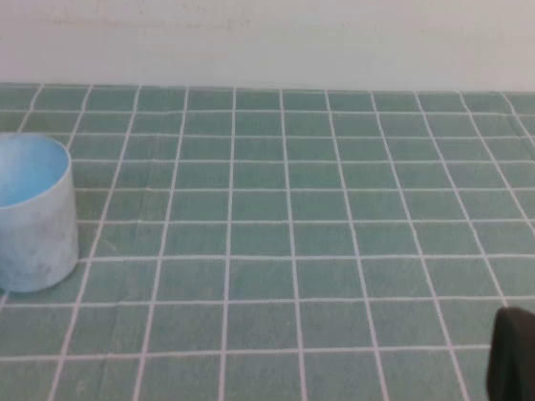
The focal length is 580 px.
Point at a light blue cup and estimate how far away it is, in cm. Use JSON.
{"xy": [33, 215], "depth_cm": 33.1}
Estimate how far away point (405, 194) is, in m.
0.480
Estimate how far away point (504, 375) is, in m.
0.103
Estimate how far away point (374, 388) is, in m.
0.344
